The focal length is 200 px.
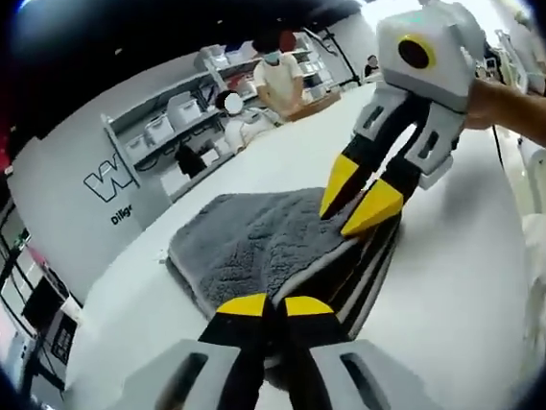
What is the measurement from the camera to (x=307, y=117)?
1.134 meters

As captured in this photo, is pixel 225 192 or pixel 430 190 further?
pixel 225 192

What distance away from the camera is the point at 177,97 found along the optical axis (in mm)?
1950

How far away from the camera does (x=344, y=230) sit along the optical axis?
130mm

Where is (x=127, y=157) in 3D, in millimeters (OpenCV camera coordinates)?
(-1466, -472, 1626)

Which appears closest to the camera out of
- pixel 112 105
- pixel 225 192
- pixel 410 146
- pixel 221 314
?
pixel 221 314

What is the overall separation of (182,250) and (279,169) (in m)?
0.295

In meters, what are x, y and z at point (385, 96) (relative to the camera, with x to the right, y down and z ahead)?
(0.094, -0.090, 0.133)

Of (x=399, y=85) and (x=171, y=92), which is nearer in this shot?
(x=399, y=85)

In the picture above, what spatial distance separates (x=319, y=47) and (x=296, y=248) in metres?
5.557

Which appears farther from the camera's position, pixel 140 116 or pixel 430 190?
pixel 140 116

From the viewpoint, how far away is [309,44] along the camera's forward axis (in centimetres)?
370.8

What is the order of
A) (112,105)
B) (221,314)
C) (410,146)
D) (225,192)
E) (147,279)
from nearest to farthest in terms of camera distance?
(221,314) < (410,146) < (147,279) < (225,192) < (112,105)

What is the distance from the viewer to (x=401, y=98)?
4.86 inches

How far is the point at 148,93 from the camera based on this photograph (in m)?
2.207

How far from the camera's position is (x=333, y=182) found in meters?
0.143

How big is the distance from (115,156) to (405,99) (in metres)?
2.910

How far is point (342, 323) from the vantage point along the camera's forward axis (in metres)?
0.111

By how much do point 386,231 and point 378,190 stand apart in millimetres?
49

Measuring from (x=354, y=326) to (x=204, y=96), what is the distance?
3400 mm

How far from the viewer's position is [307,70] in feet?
11.442

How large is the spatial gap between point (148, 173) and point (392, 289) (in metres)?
2.832

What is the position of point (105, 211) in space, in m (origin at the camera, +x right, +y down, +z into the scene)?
(-2.111, 0.086, 1.916)
